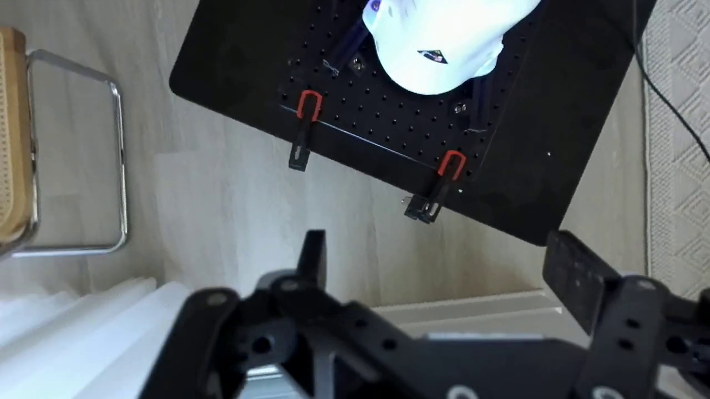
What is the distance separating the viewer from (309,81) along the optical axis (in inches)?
22.51

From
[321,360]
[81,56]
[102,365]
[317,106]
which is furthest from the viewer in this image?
[81,56]

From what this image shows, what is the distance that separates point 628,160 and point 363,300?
1.04m

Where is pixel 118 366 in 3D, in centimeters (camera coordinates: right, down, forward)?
(-49.1, 34.2, 83.7)

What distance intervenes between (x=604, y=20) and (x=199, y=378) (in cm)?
70.9

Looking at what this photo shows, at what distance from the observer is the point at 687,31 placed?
1.42 metres

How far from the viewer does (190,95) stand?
0.57 metres

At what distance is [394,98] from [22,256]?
1.38m

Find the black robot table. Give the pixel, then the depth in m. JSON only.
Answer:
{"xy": [499, 205], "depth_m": 0.601}

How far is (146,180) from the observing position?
131.0 cm

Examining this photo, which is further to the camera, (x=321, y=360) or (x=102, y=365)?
(x=102, y=365)

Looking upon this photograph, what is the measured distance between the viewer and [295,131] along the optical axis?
579mm

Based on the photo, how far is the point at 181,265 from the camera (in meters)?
1.33

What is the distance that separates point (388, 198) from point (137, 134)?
83.0 cm

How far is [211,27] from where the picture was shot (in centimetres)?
56.3

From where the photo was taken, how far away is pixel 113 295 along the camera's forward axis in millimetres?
1099

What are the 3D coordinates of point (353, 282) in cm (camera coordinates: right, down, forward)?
(-1.6, 27.7, 137.4)

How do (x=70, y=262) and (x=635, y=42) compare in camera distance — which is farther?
(x=70, y=262)
